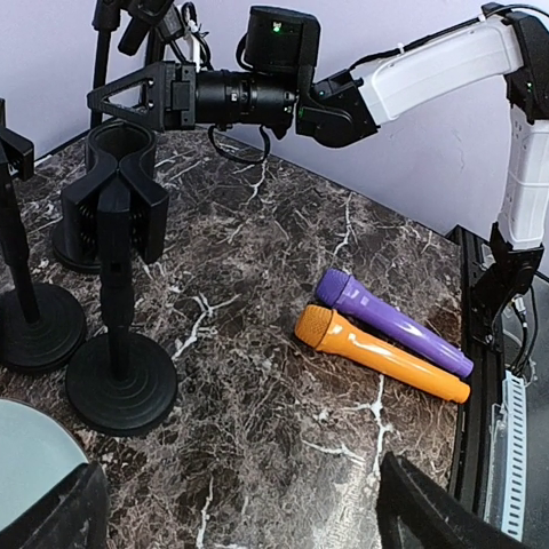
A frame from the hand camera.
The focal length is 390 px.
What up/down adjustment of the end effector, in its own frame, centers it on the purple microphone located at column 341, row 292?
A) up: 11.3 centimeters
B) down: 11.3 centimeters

B)

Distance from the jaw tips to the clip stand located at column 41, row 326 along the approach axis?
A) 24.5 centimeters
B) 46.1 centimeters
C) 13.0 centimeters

A)

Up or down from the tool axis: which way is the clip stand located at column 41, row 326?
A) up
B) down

B)

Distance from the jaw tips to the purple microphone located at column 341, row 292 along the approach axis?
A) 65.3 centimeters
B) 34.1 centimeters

B)

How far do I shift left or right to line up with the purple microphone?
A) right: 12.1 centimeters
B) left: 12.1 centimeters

A)

